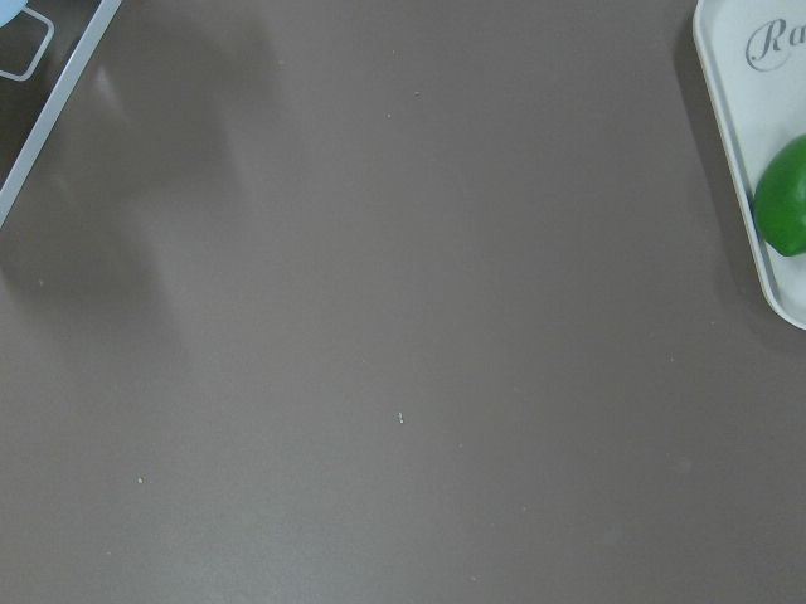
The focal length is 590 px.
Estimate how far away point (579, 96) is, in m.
0.36
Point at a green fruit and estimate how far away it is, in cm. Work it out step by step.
Pixel: (786, 194)
Edges: (778, 152), (778, 253)
Apparent span = 253 - 152 = 101 px
True span ≈ 5.6 cm
Depth = focal length * true span / apparent span = 590 * 5.6 / 101 = 32.7 cm
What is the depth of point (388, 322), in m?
0.38
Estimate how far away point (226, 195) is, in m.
0.39
